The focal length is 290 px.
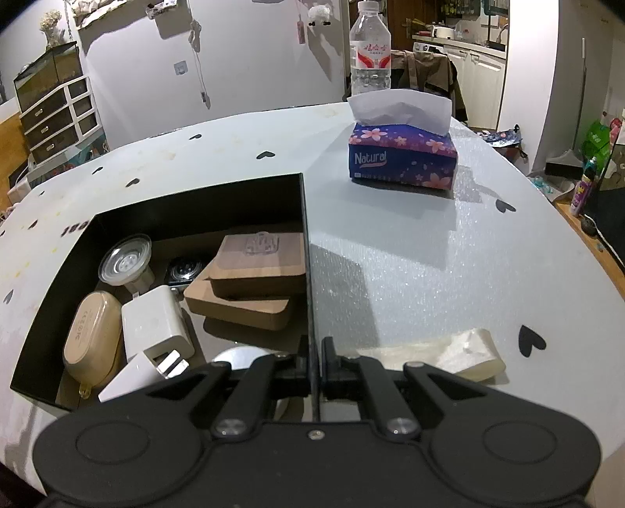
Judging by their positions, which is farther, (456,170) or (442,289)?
(456,170)

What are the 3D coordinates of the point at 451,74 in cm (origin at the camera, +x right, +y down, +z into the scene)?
(51.6, -76.5, 85.4)

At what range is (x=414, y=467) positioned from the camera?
4.3 centimetres

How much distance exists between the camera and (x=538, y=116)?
103.4 centimetres

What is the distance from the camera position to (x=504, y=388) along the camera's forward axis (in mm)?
147

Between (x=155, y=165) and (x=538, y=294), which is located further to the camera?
(x=155, y=165)

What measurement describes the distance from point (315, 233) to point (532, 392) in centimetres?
21.8

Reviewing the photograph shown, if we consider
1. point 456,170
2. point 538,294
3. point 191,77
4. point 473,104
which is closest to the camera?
point 538,294

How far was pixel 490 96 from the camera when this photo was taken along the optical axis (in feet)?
4.608

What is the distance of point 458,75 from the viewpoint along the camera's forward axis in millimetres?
1676

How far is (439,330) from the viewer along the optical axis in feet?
0.601

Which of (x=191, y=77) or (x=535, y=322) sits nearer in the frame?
(x=535, y=322)

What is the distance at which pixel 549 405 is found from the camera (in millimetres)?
132

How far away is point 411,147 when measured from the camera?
267mm

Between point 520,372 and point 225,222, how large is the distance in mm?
249

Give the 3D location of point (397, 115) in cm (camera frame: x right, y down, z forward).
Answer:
(8.6, -17.1, 27.8)

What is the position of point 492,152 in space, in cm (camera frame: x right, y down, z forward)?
(27.2, -18.6, 37.2)

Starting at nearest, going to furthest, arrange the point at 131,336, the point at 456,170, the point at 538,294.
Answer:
the point at 131,336
the point at 538,294
the point at 456,170

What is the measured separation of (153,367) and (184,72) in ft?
4.034

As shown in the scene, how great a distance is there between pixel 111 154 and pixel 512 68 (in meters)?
1.932

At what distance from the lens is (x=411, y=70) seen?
0.877 metres

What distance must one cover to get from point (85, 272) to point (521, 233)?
408 millimetres

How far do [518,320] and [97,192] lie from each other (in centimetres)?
61.9
